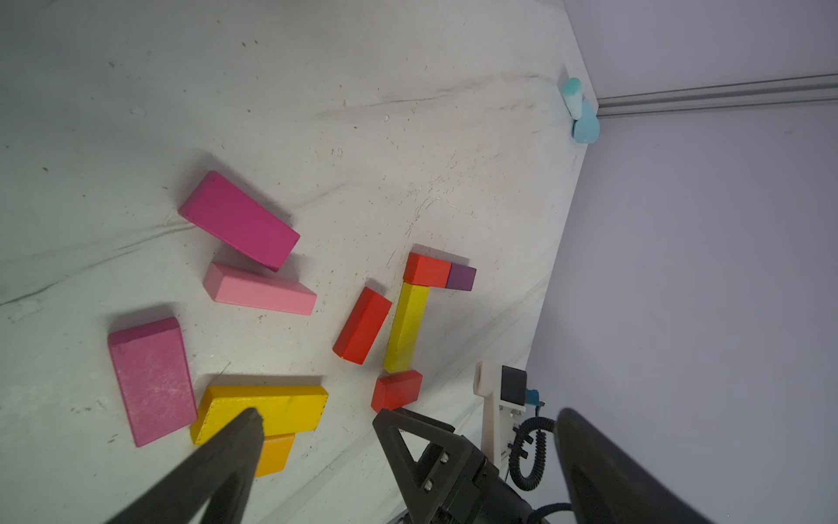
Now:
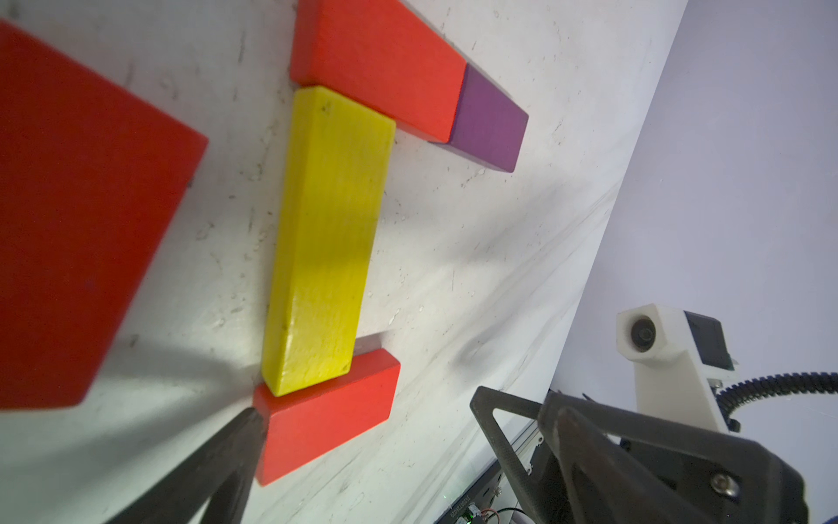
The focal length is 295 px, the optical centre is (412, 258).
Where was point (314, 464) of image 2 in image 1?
hidden
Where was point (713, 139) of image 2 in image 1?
[601, 251]
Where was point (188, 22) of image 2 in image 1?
[387, 274]
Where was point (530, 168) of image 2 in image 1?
[482, 283]
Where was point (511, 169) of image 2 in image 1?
[470, 290]
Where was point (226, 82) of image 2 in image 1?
[391, 284]
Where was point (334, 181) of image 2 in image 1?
[413, 307]
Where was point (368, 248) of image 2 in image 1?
[419, 325]
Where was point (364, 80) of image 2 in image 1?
[423, 280]
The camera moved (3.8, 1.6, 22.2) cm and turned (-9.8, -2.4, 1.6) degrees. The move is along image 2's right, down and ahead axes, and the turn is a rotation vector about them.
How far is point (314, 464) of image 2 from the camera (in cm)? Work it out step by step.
Match in image 1: hidden, so can't triangulate
Depth by eye: about 14.1 cm
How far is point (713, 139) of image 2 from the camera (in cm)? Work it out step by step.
Match in image 1: (601, 251)
Lens distortion: small
Without the rotation = (601, 251) rotated by (9.8, 2.4, -1.6) degrees = (622, 193)
Shift in x = 622 - 713 = -91 px
Pixels from centre = 622 - 412 = 210 px
Depth = (focal length * move right - pixels from centre * move ahead) / shift = (295 * 3.8 - 210 * 22.2) / (-91) = (1121 - 4662) / (-91) = -3541 / (-91) = 38.9 cm
